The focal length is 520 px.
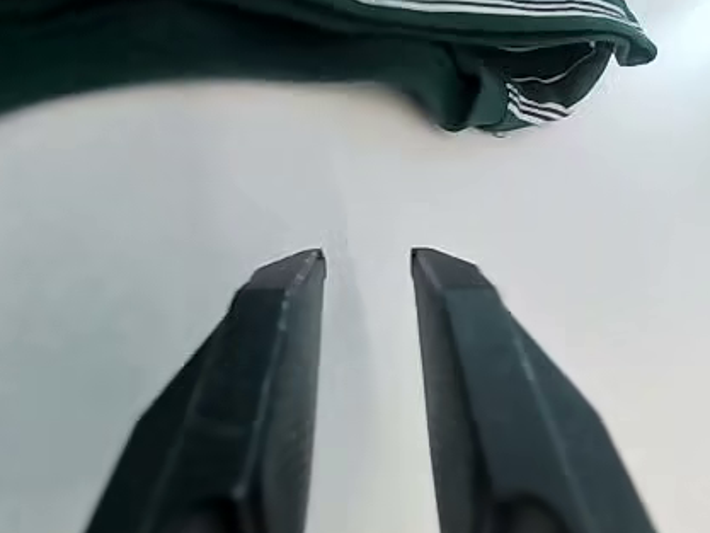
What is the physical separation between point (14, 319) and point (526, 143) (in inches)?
6.84

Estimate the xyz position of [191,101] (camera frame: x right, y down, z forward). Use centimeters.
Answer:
(-4.6, -4.6, 14.3)

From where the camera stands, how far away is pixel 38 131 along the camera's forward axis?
4.87 inches

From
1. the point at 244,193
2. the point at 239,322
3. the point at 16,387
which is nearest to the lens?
the point at 239,322

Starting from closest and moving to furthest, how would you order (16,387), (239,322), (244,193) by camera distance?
(239,322) < (16,387) < (244,193)

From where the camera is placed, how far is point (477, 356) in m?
0.064

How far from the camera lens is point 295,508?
6.8cm

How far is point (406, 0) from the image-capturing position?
0.163 meters

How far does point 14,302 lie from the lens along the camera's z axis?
0.353 ft

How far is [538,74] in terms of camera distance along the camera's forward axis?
0.200 meters

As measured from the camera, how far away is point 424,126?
178mm

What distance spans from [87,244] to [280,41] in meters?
0.081

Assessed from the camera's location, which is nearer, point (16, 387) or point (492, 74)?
point (16, 387)

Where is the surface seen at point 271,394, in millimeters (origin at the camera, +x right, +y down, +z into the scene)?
(-10, 15, 61)

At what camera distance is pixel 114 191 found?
4.96 inches

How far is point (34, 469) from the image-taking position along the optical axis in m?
0.100

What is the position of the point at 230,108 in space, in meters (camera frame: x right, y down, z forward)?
(-0.036, -0.046, 0.147)

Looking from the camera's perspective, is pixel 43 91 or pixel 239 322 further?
pixel 43 91

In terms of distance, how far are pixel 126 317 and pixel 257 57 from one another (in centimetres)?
8.5

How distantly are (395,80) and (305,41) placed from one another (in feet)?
0.108

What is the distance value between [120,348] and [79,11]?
8.6 cm

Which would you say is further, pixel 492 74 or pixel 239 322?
pixel 492 74
